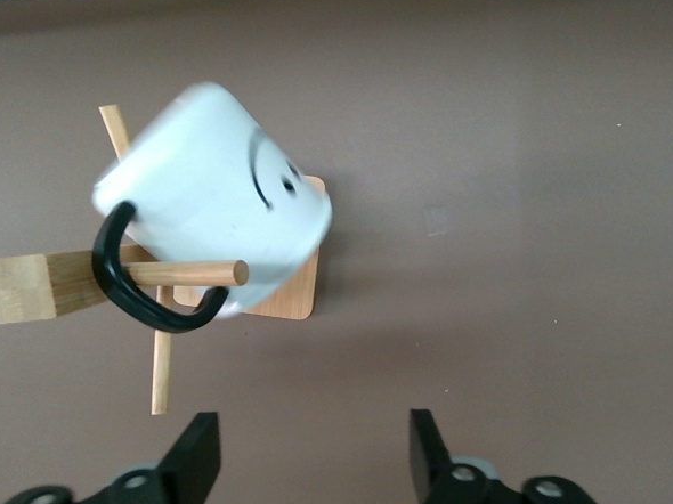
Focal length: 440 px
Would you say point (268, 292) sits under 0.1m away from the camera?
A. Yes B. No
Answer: B
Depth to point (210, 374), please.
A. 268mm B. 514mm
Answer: B
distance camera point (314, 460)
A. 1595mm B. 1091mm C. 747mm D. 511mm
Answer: D
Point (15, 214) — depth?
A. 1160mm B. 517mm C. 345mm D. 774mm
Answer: B
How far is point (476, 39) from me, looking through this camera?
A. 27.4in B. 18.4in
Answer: B
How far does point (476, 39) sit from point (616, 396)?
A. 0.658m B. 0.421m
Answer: B
